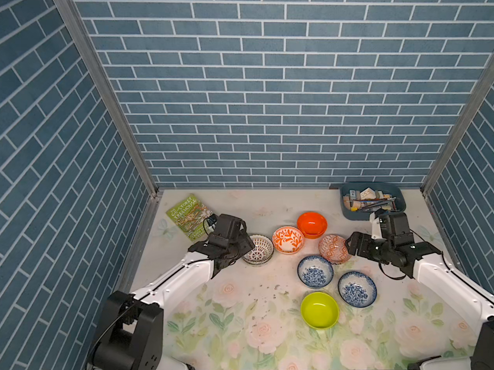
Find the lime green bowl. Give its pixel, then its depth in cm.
(320, 310), 89.3 cm
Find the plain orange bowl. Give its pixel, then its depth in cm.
(311, 225), 108.5 cm
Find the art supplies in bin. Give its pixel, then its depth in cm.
(368, 199), 116.8 cm
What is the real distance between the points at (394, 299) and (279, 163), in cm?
65.3
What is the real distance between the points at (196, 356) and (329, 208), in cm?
71.0
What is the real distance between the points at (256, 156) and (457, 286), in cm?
83.3
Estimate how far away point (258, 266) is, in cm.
94.9
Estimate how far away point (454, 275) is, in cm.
54.0
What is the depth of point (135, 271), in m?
0.99
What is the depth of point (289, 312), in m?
0.89
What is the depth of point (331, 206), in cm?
117.7
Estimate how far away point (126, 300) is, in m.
0.46
